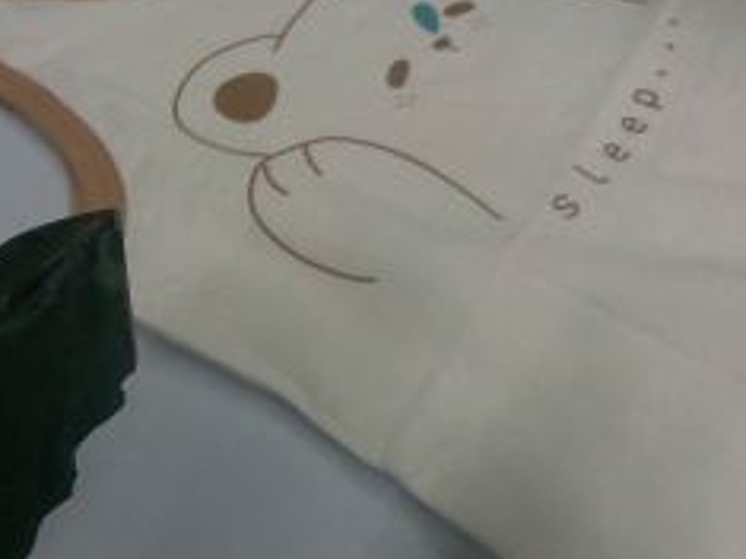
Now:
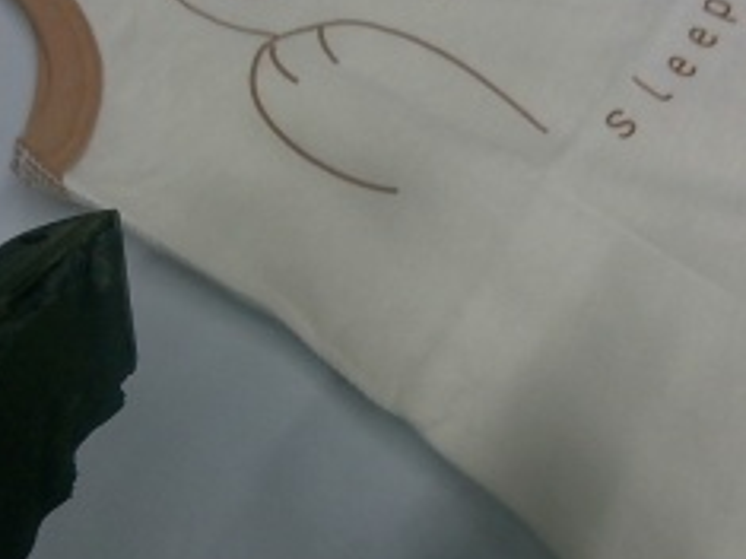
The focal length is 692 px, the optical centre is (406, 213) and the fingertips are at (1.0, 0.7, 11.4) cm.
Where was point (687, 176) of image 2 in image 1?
[625, 247]
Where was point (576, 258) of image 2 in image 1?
[531, 326]
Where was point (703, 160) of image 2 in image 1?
[638, 232]
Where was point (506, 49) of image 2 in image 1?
[464, 150]
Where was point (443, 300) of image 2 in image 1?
[418, 370]
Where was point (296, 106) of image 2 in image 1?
[288, 214]
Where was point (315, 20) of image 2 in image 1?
[302, 139]
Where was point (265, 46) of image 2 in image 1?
[259, 165]
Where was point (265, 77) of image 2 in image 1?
[260, 192]
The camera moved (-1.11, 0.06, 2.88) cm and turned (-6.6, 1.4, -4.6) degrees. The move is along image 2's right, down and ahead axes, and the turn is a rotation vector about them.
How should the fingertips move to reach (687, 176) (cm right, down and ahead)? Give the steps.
In image 1: (625, 247)
Lens distortion: small
Without the rotation = (625, 247) rotated by (6.6, -1.4, 4.6) degrees = (606, 184)
Shift in x = 606 - 687 = -81 px
Pixels from centre = 606 - 406 = 200 px
Depth = (focal length * move right - pixels from centre * move ahead) / shift = (692 * (-1.11) - 200 * 2.88) / (-81) = (-768.12 - 576) / (-81) = -1344.12 / (-81) = 16.6 cm
Right of the camera = (x - centre x) * depth / focal length = (687 - 406) * 16.6 / 692 = 6.7 cm
Down from the camera = (y - centre y) * depth / focal length = (176 - 213) * 16.6 / 692 = -0.9 cm
Offset = (right, down, depth) - fingertips = (6.7, -0.9, 16.6) - (1.0, 0.7, 11.4) = (5.7, -1.6, 5.2) cm
Would closing now pinch that exact spot? no
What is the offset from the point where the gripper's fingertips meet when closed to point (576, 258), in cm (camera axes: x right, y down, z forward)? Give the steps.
In image 1: (531, 326)
Lens distortion: small
Without the rotation = (531, 326) rotated by (6.6, -1.4, 4.6) degrees = (506, 254)
Shift in x = 506 - 576 = -70 px
Pixels from centre = 506 - 406 = 100 px
Depth = (focal length * move right - pixels from centre * move ahead) / shift = (692 * (-1.11) - 100 * 2.88) / (-70) = (-768.12 - 288) / (-70) = -1056.12 / (-70) = 15.1 cm
Right of the camera = (x - centre x) * depth / focal length = (576 - 406) * 15.1 / 692 = 3.7 cm
Down from the camera = (y - centre y) * depth / focal length = (258 - 213) * 15.1 / 692 = 1.0 cm
Offset = (right, down, depth) - fingertips = (3.7, 1.0, 15.1) - (1.0, 0.7, 11.4) = (2.7, 0.3, 3.7) cm
Would closing now pinch that exact spot? no
